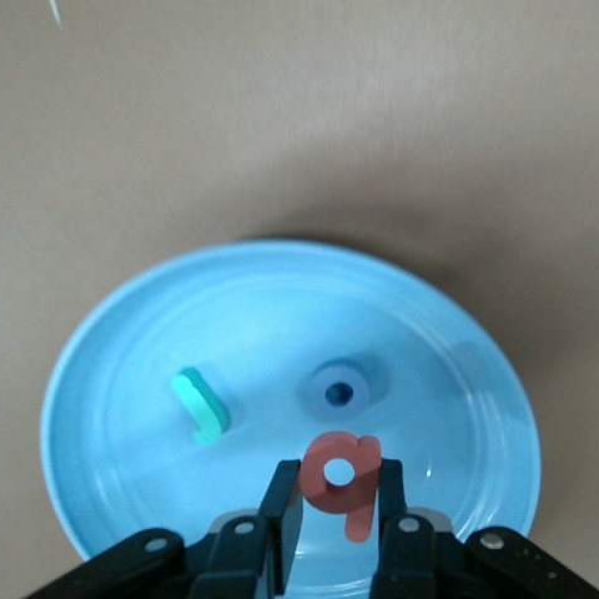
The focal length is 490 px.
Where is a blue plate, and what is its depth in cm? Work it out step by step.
Pixel: (260, 315)
Endpoints: (45, 406), (518, 381)
Span in pixels = √((518 − 45)² + (406 − 381)²) = 474 px
Real span ≈ 17.7 cm
Depth = focal length × real span ÷ span in pixels = 490 × 17.7 ÷ 474 = 18.3 cm
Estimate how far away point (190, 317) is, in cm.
18.7
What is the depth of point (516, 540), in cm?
10.9
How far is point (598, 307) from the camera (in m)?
0.196
